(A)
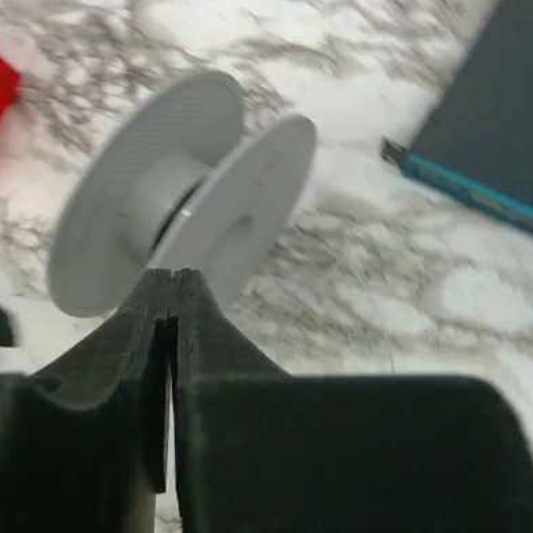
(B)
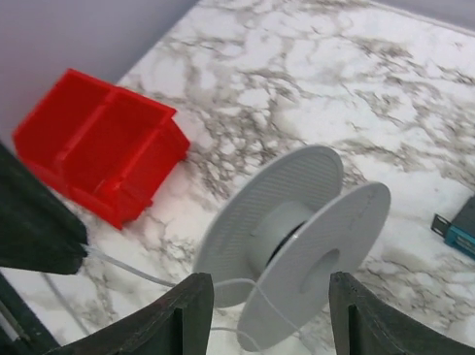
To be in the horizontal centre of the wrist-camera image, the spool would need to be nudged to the left.
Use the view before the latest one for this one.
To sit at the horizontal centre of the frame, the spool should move right.
